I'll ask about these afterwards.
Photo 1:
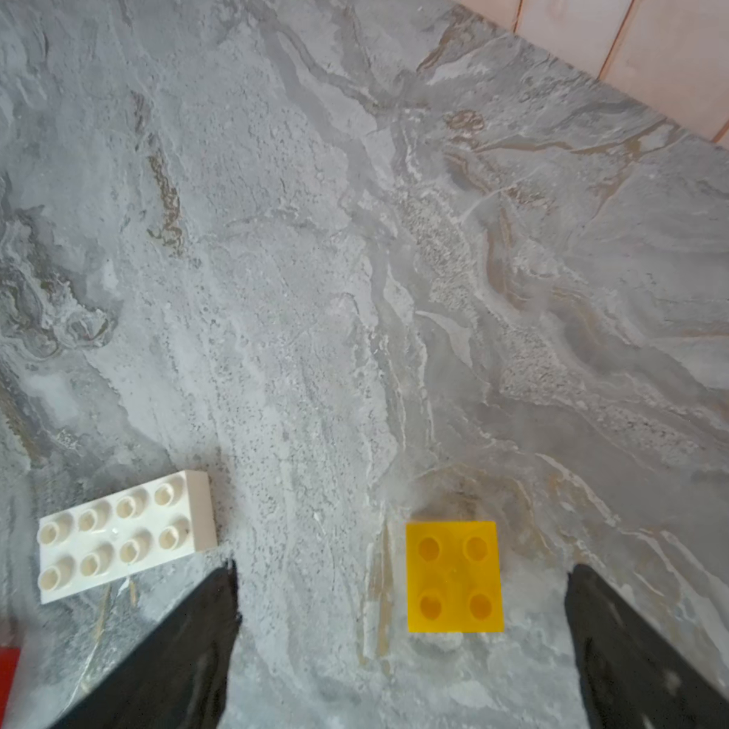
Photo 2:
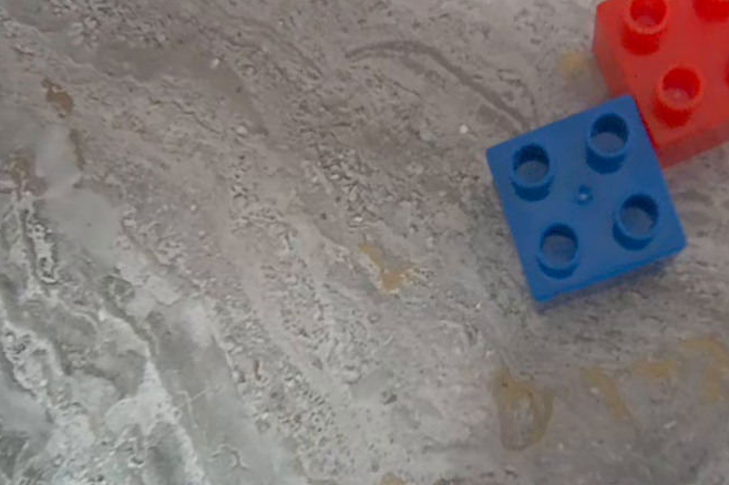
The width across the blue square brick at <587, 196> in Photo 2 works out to 0.033 metres.
